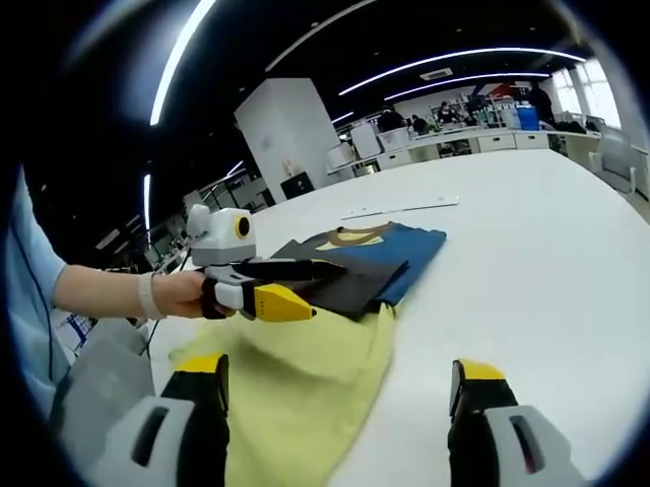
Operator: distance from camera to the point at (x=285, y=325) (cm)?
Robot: The point at (x=285, y=325) sits about 24.2 cm away.
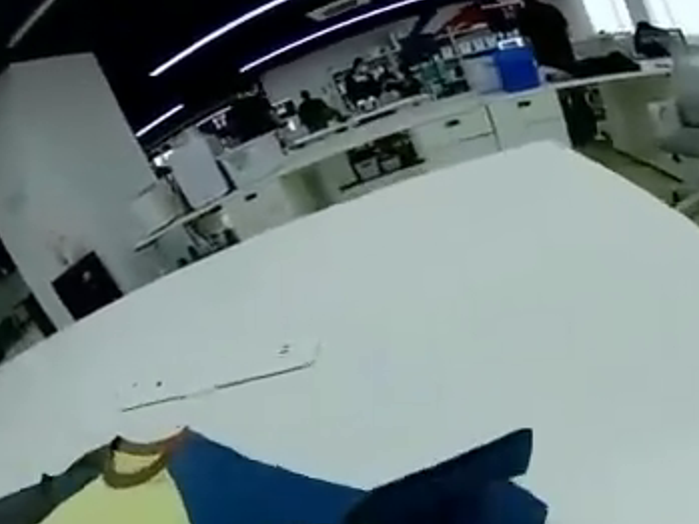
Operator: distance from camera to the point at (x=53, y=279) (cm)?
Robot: The point at (x=53, y=279) sits about 256.0 cm away.
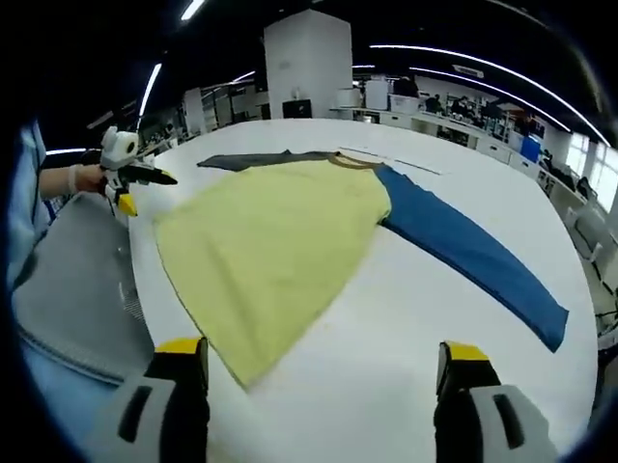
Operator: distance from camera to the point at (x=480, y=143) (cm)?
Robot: The point at (x=480, y=143) sits about 141.5 cm away.
